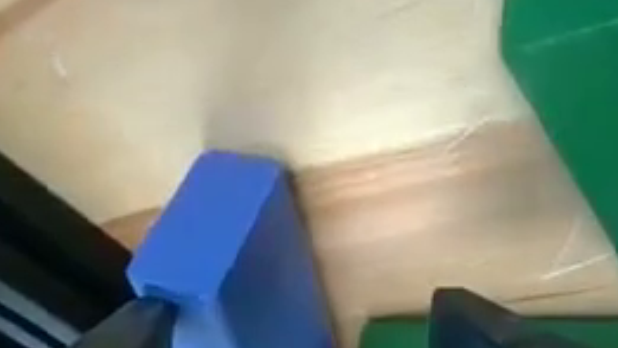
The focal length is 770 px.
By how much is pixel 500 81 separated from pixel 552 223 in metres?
0.03

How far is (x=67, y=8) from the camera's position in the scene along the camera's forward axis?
0.10 m

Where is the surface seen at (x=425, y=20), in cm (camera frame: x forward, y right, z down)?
(8.6, 1.2, -1.7)

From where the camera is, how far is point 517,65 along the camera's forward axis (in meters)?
0.08

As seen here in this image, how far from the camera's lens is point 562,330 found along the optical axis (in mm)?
130

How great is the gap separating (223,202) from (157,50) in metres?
0.02

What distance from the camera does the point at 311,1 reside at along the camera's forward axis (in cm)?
8.7

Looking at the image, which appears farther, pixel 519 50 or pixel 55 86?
pixel 55 86

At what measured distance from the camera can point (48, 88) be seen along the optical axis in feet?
0.36

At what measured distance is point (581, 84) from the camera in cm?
7.5

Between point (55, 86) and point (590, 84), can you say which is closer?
point (590, 84)

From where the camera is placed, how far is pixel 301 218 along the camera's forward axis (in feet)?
0.40

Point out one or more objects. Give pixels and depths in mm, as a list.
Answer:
- blue block (242, 318): 108 mm

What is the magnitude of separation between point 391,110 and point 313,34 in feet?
0.05

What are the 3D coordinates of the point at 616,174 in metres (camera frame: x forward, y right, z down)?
(0.084, 0.032, 0.000)

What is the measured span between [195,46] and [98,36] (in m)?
0.01

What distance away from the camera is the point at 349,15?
8.8 cm
